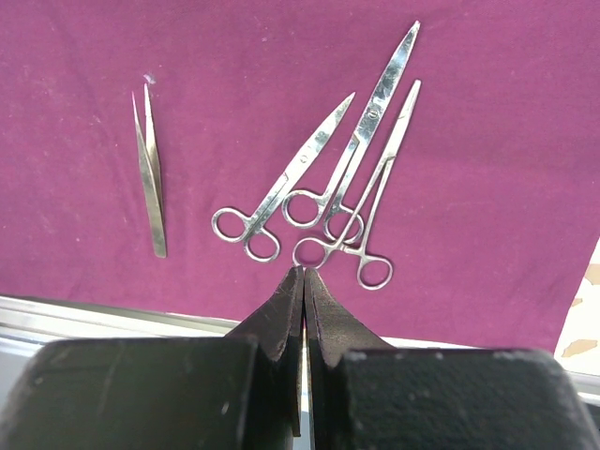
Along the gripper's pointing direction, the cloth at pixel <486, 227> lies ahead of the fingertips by 0.06 meters.
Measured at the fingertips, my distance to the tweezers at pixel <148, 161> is 0.15 meters.
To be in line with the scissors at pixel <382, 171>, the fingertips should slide 0.05 meters to the right.
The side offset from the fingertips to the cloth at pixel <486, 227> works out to 0.11 meters to the right.
